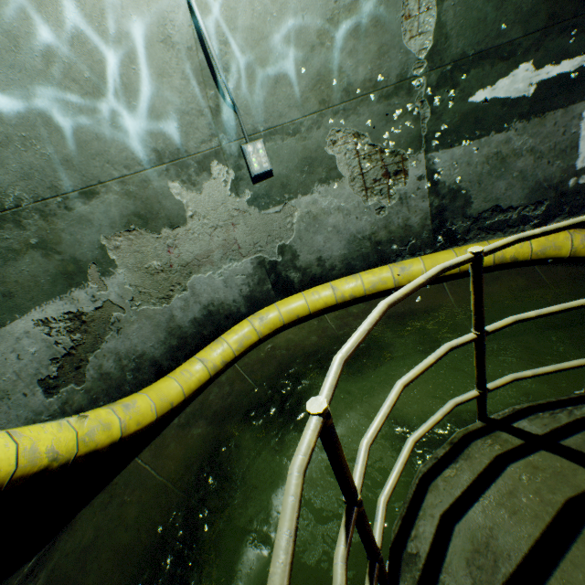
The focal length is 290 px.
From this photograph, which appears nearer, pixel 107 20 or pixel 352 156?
pixel 107 20

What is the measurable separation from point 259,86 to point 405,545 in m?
4.38

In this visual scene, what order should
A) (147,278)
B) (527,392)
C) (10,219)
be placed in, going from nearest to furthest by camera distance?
(10,219) → (527,392) → (147,278)

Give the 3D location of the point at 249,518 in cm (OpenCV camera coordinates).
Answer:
(-42, 219, 283)

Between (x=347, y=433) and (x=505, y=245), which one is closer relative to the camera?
(x=505, y=245)

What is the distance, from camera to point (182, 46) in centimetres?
291

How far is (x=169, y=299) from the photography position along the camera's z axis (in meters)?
3.99

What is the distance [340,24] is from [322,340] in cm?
394

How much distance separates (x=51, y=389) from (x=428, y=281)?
365cm

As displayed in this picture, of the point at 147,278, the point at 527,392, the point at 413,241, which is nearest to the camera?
the point at 527,392

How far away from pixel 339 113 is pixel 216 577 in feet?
16.9

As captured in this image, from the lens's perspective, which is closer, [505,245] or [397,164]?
[505,245]

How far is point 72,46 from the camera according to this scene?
2463mm

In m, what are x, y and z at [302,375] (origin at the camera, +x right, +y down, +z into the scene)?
(0.14, 1.17, 4.14)

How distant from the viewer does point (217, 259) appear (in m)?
4.28

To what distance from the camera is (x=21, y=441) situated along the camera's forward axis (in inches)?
82.2

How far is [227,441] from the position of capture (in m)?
3.52

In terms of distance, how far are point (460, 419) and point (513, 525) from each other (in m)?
1.71

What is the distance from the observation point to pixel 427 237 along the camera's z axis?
4715 millimetres

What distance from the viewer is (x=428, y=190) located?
4.38 meters

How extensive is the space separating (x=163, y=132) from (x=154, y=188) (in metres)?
0.65

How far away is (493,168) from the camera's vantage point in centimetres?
417

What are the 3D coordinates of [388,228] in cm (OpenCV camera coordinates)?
(152, -103, 467)
